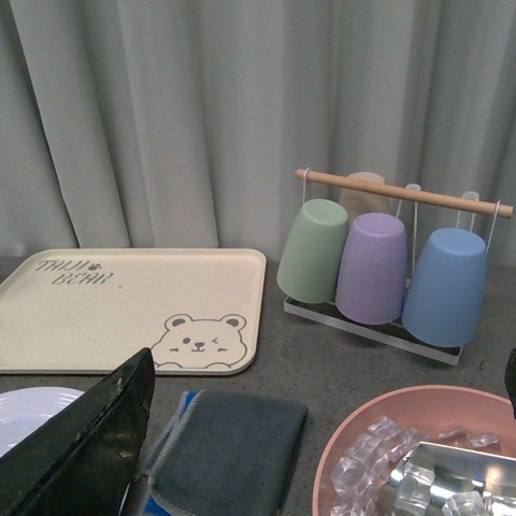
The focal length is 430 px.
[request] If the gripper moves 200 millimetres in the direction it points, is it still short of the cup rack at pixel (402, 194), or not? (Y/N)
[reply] Y
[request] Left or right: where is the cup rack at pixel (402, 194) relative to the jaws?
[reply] right
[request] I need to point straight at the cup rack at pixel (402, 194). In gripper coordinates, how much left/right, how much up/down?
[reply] right: 126 millimetres; down: 110 millimetres
